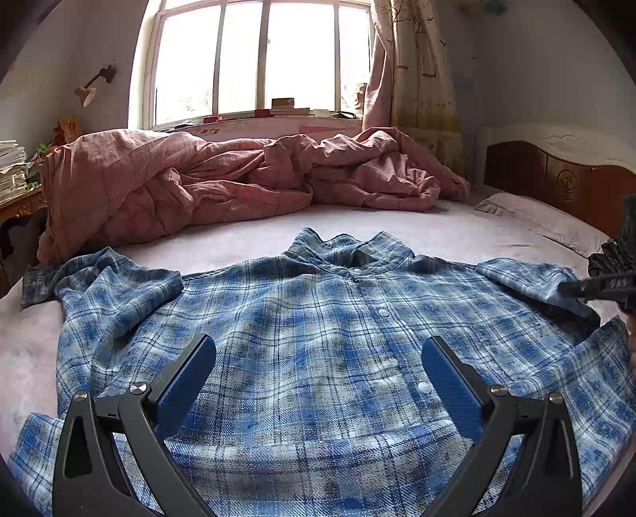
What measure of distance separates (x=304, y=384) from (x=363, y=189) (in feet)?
2.092

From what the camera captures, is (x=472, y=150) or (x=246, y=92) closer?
(x=246, y=92)

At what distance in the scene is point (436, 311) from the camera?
0.813 ft

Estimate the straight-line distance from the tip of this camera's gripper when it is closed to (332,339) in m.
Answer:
0.083

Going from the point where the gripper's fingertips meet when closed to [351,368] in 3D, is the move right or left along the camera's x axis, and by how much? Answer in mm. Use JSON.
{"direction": "right", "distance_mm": 28}

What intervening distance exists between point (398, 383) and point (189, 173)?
61.0cm

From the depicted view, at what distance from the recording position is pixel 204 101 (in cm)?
110.4

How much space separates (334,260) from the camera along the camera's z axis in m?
0.355

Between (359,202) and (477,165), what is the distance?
4.043 feet

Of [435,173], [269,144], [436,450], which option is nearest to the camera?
[436,450]

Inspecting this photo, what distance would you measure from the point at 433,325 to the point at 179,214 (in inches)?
20.45

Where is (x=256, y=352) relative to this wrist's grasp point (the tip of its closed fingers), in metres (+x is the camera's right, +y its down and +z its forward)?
(-0.049, 0.037, 0.059)

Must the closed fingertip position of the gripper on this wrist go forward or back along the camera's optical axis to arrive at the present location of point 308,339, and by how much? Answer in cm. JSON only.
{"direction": "forward", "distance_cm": 7.6}

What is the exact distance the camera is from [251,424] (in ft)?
0.433

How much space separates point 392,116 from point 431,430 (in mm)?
1298

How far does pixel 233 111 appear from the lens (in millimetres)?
1168

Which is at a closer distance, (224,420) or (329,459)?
(329,459)

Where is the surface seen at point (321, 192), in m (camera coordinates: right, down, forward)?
(0.016, -0.216, 0.708)

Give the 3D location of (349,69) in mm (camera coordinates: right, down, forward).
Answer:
(204, -1184, 1119)

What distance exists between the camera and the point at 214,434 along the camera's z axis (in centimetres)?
12.0

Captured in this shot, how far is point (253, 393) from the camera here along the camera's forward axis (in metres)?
0.155

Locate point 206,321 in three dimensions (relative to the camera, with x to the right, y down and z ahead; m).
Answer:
(-0.112, 0.057, 0.227)

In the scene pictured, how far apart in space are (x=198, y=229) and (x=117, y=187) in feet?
0.701

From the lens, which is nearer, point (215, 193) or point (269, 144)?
point (215, 193)

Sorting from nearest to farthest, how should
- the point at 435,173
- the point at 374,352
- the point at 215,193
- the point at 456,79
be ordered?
the point at 374,352 → the point at 215,193 → the point at 435,173 → the point at 456,79

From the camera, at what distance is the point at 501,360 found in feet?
0.569

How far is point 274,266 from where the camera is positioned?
0.317m
